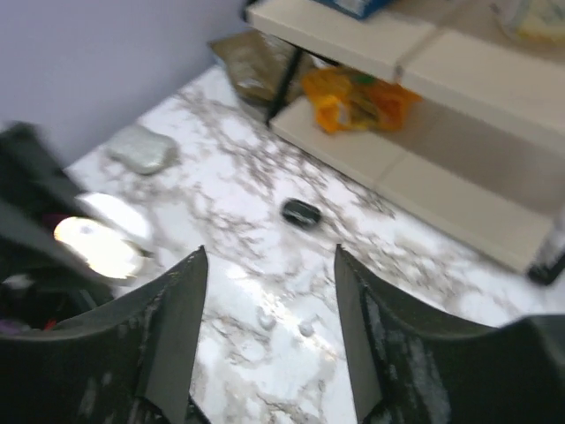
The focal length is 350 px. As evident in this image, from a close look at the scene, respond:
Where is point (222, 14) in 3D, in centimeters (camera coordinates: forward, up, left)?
(79.2, 45.9, 14.3)

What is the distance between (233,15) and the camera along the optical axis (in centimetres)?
81.2

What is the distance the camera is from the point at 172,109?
0.743 meters

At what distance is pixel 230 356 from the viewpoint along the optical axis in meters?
0.455

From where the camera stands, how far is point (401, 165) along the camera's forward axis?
0.554 meters

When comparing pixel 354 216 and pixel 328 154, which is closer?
pixel 354 216

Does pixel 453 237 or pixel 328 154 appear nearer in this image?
pixel 453 237

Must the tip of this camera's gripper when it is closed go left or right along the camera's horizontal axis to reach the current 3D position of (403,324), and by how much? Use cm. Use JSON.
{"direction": "right", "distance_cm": 3.1}

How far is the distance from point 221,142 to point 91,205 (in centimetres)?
46.4

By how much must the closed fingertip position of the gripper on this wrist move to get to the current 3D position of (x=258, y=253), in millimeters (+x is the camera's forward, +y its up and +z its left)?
(383, -40, 35)

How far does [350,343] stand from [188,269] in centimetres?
6.0

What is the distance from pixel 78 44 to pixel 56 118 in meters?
0.143

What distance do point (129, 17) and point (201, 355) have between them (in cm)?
62.3

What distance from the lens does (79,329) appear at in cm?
7.1

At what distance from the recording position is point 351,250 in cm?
51.5

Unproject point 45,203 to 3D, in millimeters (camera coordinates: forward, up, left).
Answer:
(247, 7, 172)

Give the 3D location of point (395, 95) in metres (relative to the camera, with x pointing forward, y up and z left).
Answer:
(0.578, 0.198, -0.185)

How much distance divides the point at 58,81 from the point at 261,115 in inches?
14.76

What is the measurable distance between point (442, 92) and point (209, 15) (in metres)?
0.622

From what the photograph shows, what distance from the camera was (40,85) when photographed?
0.606 meters

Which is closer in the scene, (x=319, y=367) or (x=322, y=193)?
(x=319, y=367)

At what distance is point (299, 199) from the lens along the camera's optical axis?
0.575 meters

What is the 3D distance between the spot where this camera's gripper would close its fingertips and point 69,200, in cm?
16.3

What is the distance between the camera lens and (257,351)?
45.4 cm

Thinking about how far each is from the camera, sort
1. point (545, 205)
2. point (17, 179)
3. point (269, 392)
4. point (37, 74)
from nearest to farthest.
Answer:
point (17, 179) → point (269, 392) → point (545, 205) → point (37, 74)

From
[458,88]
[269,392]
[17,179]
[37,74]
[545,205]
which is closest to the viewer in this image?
[17,179]

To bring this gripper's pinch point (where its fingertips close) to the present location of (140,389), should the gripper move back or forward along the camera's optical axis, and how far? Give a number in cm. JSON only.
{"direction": "back", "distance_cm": 7.1}
